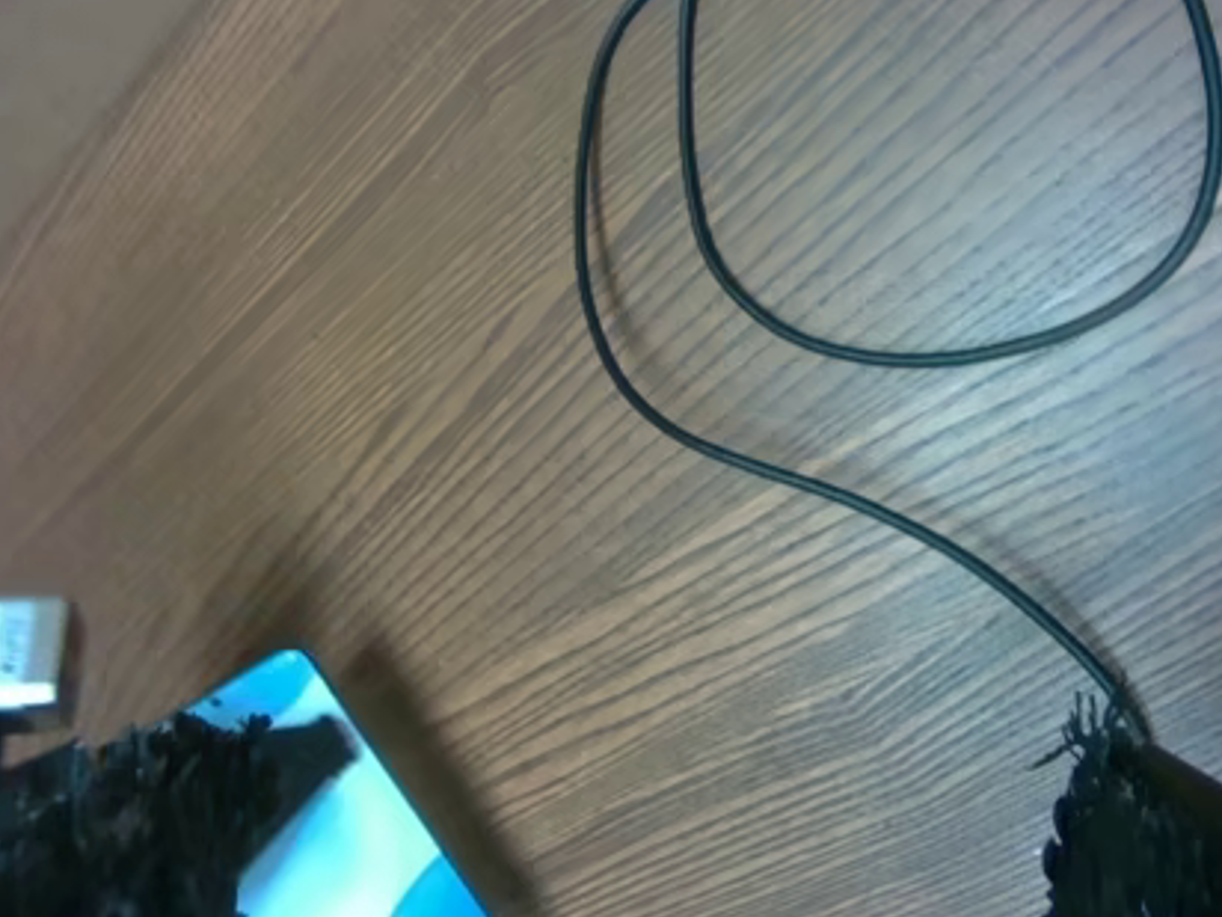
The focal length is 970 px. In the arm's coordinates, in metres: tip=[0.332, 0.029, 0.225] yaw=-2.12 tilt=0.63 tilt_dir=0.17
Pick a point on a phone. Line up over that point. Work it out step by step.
Phone: at (357, 888)
Spot straight below the gripper: (996, 552)
Offset right in the image ≈ -0.221 m
Offset up in the image ≈ -0.132 m
Image right, in the arm's axes = (cos(yaw), sin(yaw)) = (cos(-2.12), sin(-2.12)) = (-0.522, -0.853)
Image up, in the arm's axes = (-sin(yaw), cos(yaw)) = (0.853, -0.522)
Move = offset right × image right + offset up × image up = -0.221 × (-0.522, -0.853) + (-0.132) × (0.853, -0.522) = (0.003, 0.257) m
Goal = tip + move = (0.332, 0.029) + (0.003, 0.257) = (0.335, 0.286) m
Distance to move = √(0.003² + 0.257²) = 0.257 m
Lined up before the move (within 0.02 m)? 0.257 ≥ 0.02, so no
